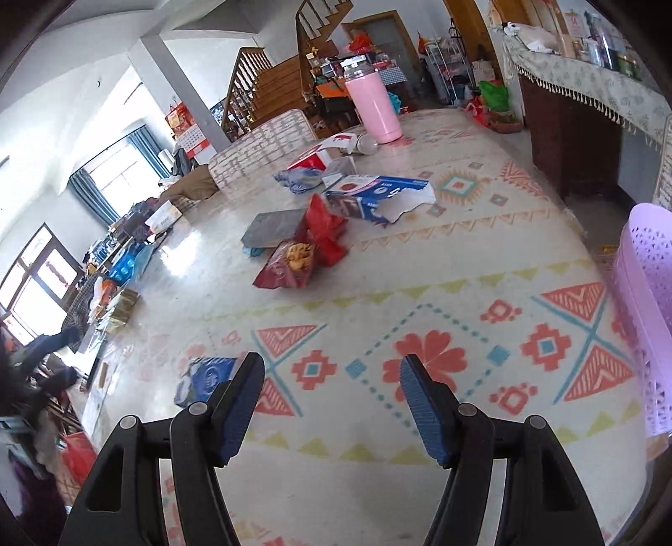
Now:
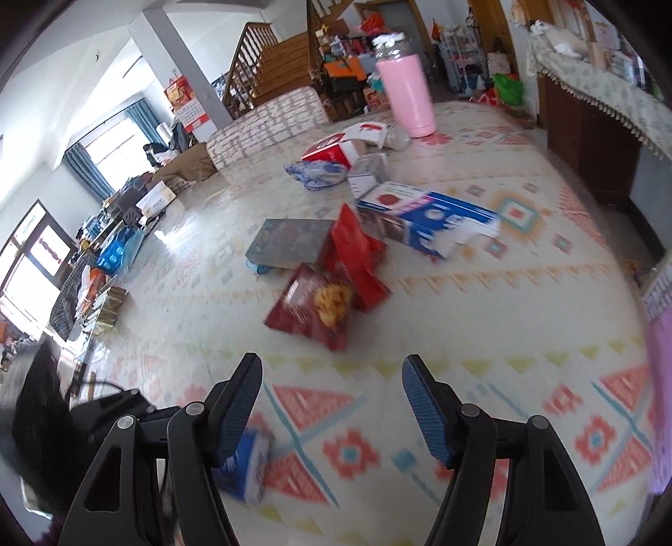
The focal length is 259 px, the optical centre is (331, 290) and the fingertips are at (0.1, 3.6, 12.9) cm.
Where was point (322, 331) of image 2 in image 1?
[293, 278]
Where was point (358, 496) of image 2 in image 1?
[317, 402]
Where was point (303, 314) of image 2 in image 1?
[279, 267]
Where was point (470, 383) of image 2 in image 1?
[409, 304]
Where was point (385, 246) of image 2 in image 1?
[346, 221]
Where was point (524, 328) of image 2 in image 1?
[457, 262]
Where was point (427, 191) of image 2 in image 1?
[378, 176]
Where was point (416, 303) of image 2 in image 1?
[367, 256]
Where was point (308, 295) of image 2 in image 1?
[283, 253]
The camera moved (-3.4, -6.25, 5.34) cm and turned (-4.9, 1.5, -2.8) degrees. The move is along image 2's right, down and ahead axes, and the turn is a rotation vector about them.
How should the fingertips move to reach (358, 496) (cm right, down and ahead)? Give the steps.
Same point in image 1: (317, 402)
Lens distortion: too large to triangulate
Depth ≈ 12.2 cm
Right of the camera ≈ 1.7 cm
Down from the camera ≈ 12.8 cm
Offset = (right, down, depth) - fingertips = (1.7, 12.8, 12.2) - (0.1, 3.6, 12.9) = (1.6, 9.2, -0.7) cm
Between the fingers? no
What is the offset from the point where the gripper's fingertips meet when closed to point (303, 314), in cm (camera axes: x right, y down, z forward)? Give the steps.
Same point in image 1: (279, 267)
Lens distortion: small
Without the rotation = (279, 267) rotated by (4.9, -1.5, 2.8) degrees = (273, 242)
Shift in y = 242 - 314 = -72 px
Pixels from centre = 242 - 290 = -48 px
Depth = (focal length * move down - pixels from centre * move ahead) / shift = (259 * (-6.25) - (-48) * 5.34) / (-72) = (-1618.75 - (-256.32)) / (-72) = -1362.43 / (-72) = 18.9 cm
Right of the camera = (x - centre x) * depth / focal length = (303 - 331) * 18.9 / 259 = -2.0 cm
Down from the camera = (y - centre y) * depth / focal length = (314 - 290) * 18.9 / 259 = 1.8 cm
Offset = (right, down, depth) - fingertips = (-2.0, 1.8, 18.9) - (0.1, 3.6, 12.9) = (-2.1, -1.8, 6.0) cm
Between the fingers? no
